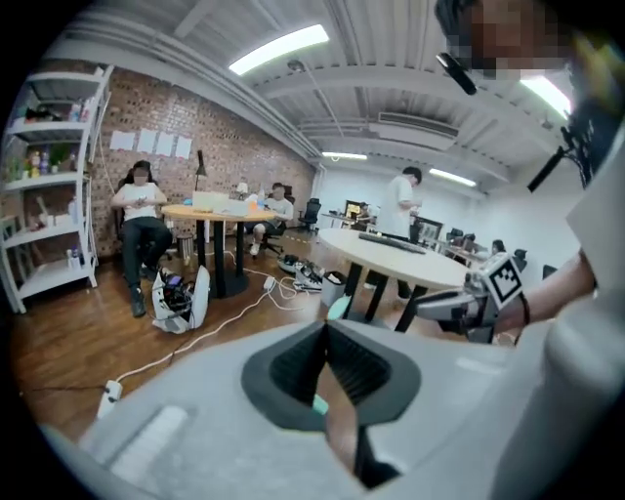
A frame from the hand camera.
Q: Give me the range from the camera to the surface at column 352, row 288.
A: Approx. 86.7 cm.
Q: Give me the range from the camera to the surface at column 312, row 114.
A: Approx. 251.6 cm.
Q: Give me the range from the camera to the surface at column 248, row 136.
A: Approx. 226.2 cm.
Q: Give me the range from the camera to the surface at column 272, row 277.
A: Approx. 156.2 cm.
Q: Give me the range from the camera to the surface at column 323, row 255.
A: Approx. 284.7 cm.
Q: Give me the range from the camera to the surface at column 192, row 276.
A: Approx. 124.4 cm.
